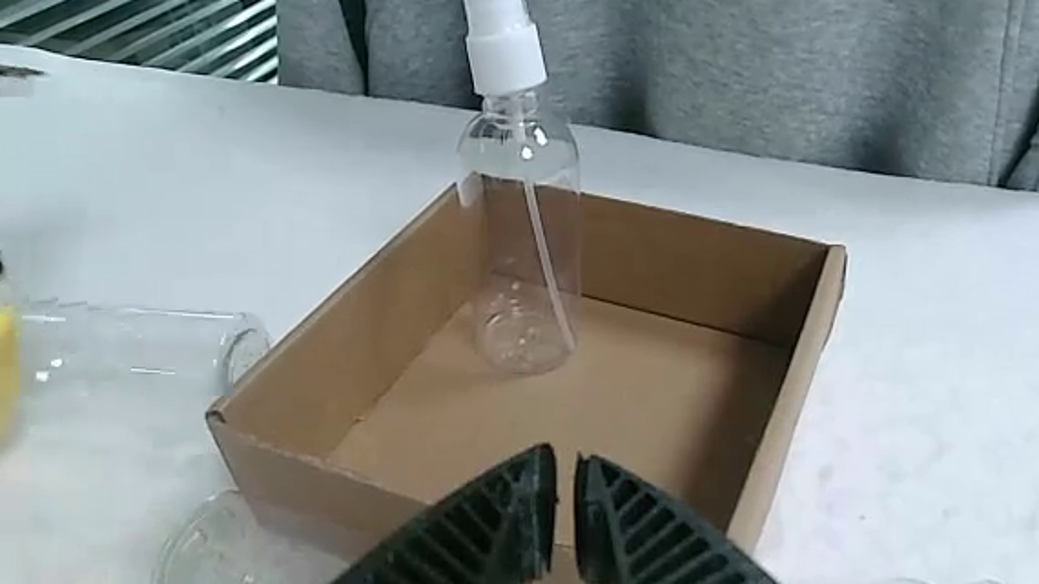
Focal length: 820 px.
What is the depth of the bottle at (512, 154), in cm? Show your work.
Real size: about 3.8 cm
Endpoints: (460, 157), (577, 152)
Apparent size = sqrt((577 - 460)^2 + (157 - 152)^2) = 117 px
Depth = focal length * real size / apparent size = 820 * 3.8 / 117 = 26.6 cm
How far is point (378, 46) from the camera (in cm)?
49.7
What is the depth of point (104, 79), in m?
0.53
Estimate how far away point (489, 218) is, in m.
0.28
